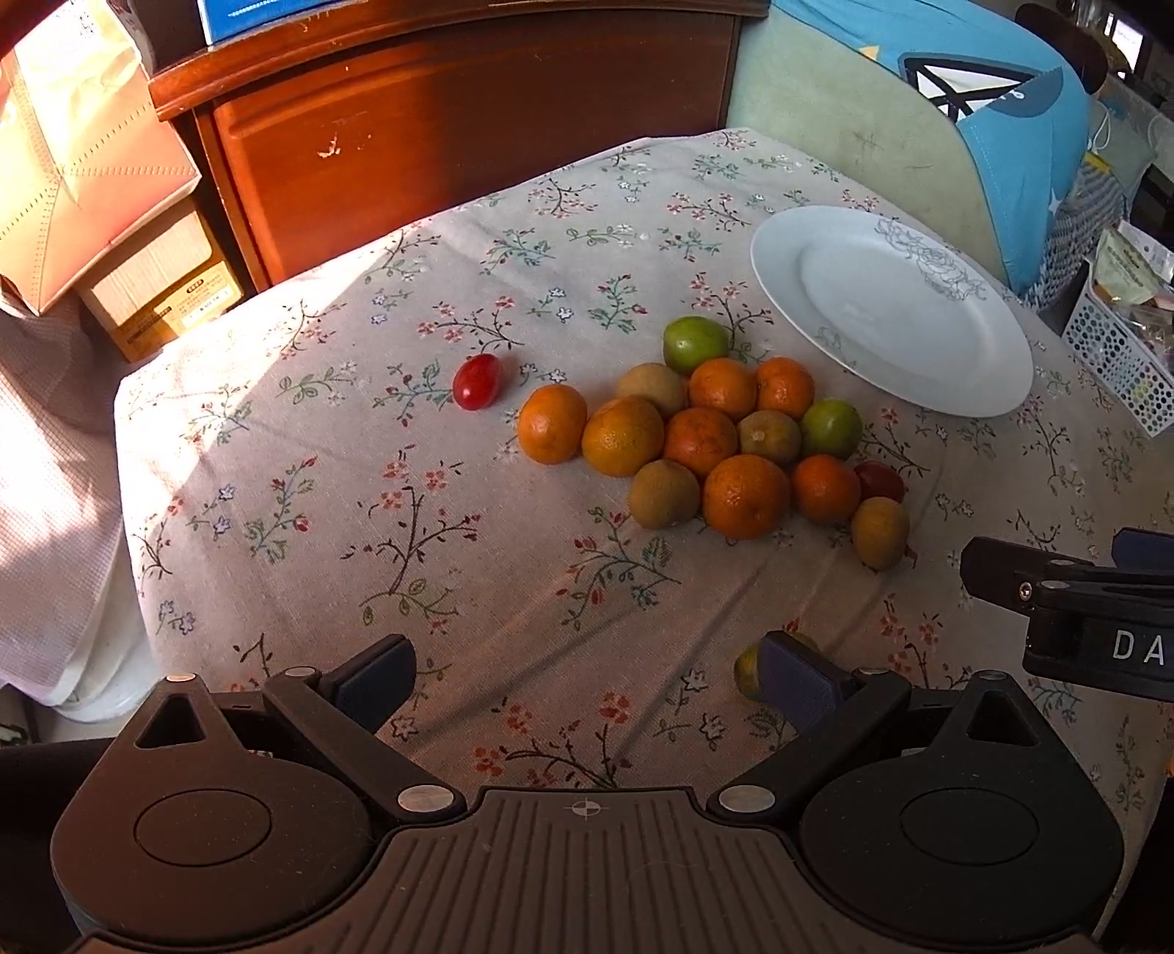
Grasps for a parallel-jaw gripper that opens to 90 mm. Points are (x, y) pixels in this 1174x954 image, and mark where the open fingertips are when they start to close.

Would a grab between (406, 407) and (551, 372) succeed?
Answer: Yes

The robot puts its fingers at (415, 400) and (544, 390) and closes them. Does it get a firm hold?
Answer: Yes

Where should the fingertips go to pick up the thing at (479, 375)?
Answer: [[435, 389], [523, 391]]

